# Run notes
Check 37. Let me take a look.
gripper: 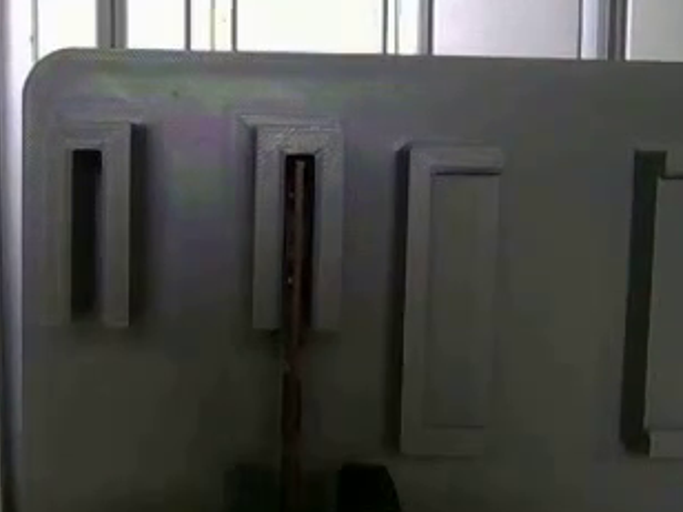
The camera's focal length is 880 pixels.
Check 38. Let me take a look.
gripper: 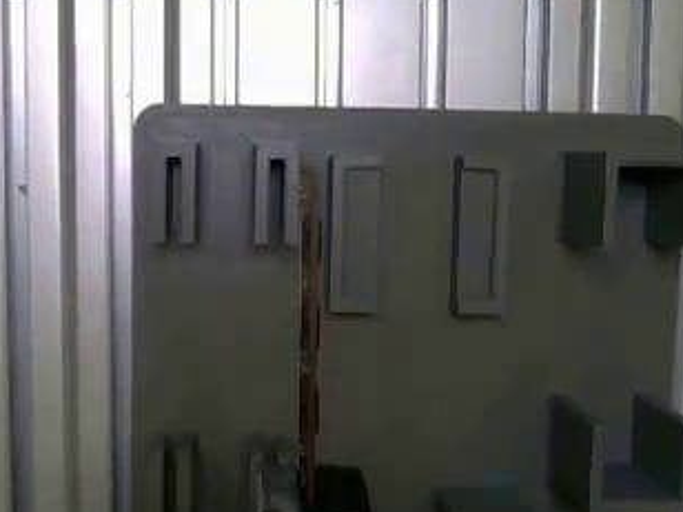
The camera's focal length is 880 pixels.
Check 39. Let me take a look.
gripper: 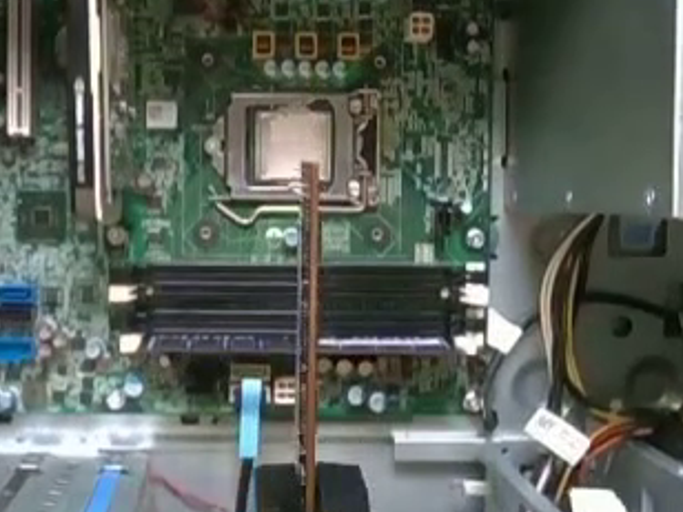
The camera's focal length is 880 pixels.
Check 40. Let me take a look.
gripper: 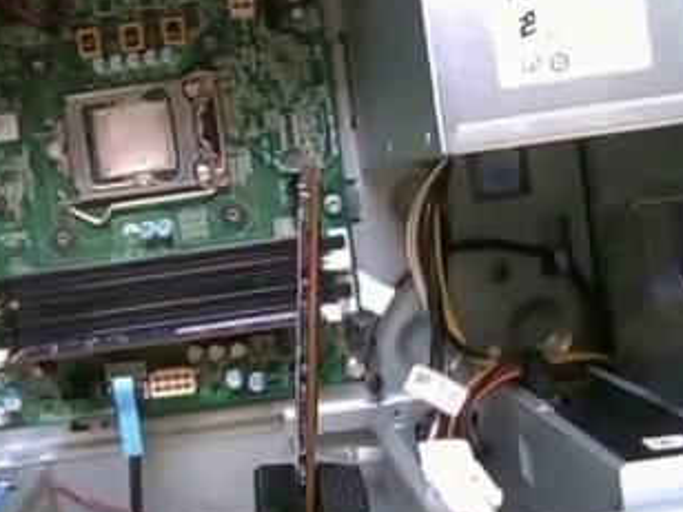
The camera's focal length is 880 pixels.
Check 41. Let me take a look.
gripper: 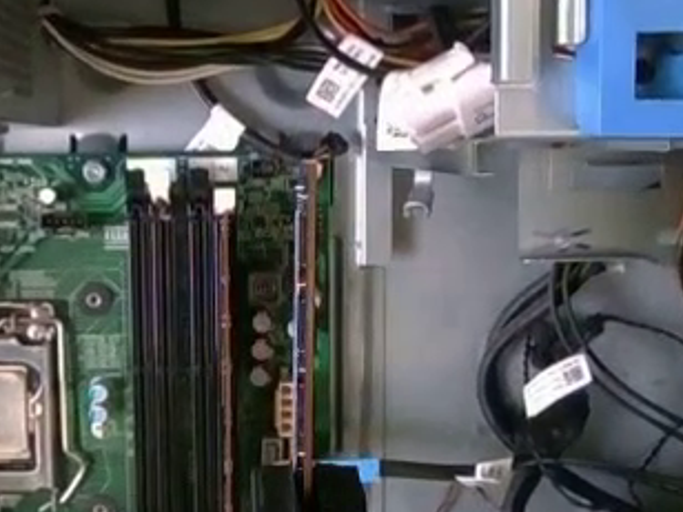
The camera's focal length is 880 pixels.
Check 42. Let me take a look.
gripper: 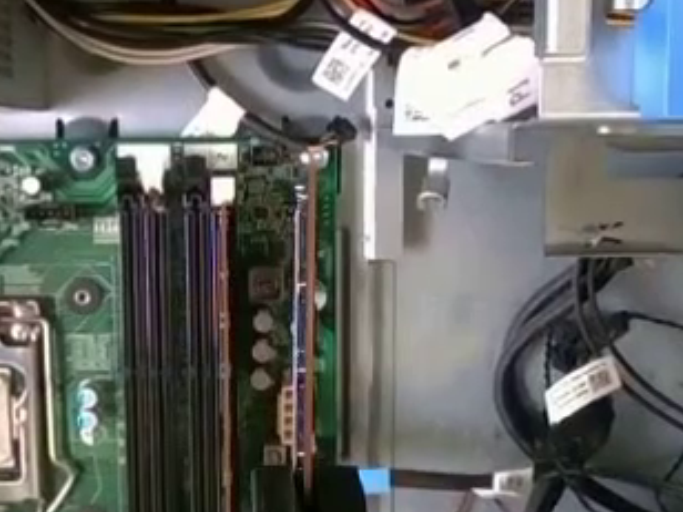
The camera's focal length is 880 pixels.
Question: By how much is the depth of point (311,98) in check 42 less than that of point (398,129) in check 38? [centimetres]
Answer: 4.4

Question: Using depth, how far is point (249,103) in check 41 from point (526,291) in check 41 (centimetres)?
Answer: 11.8

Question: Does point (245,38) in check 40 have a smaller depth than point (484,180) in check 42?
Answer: no

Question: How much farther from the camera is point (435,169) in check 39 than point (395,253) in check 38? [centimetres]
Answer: 6.1

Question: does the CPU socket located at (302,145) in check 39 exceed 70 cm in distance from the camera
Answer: no

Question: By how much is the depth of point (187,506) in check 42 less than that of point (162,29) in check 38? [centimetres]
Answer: 4.3

